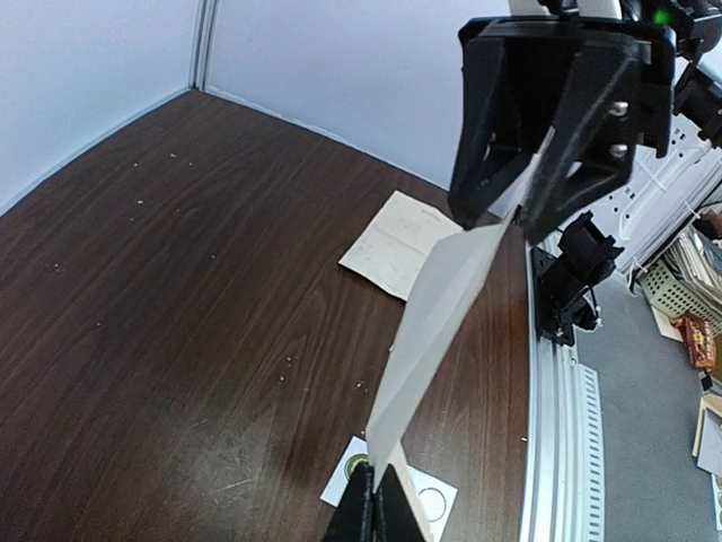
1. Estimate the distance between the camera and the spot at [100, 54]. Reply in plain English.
It's 39.7 centimeters away.
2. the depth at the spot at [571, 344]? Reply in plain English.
That's 49.5 centimeters.
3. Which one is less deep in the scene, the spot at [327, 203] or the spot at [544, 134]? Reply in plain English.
The spot at [544, 134] sits closer.
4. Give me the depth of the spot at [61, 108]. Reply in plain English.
The spot at [61, 108] sits about 37.7 centimeters away.
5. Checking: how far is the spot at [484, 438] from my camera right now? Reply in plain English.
About 36.6 centimeters.
